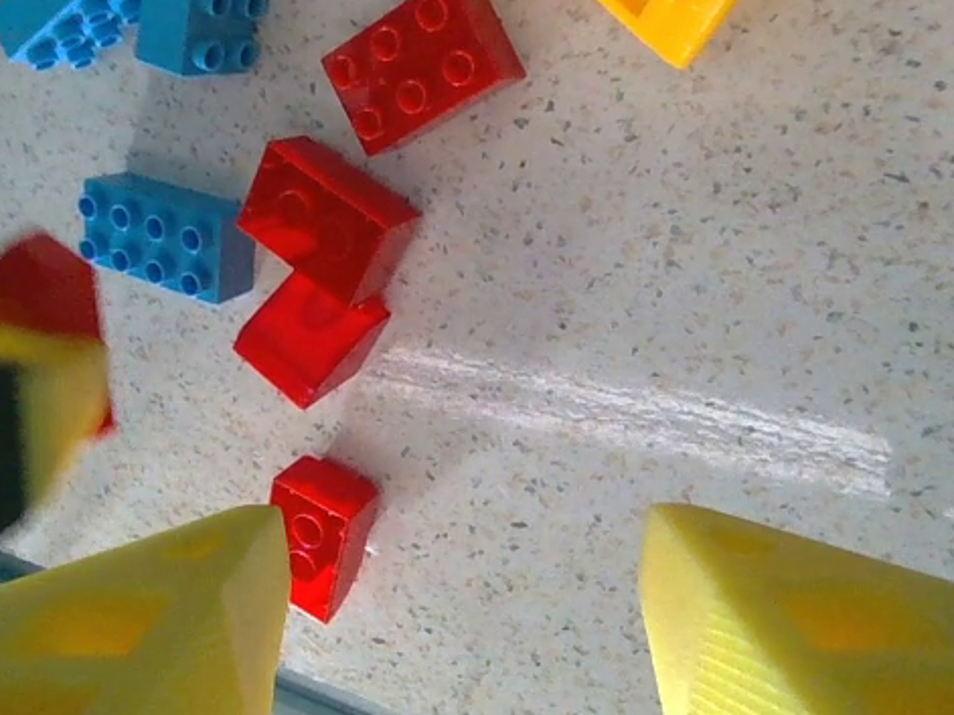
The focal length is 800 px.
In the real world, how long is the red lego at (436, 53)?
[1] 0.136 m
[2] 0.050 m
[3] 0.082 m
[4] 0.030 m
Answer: [2] 0.050 m
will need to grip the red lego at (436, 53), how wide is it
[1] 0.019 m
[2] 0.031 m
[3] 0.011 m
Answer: [2] 0.031 m
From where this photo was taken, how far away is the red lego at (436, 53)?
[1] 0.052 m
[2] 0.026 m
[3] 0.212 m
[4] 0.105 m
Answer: [3] 0.212 m
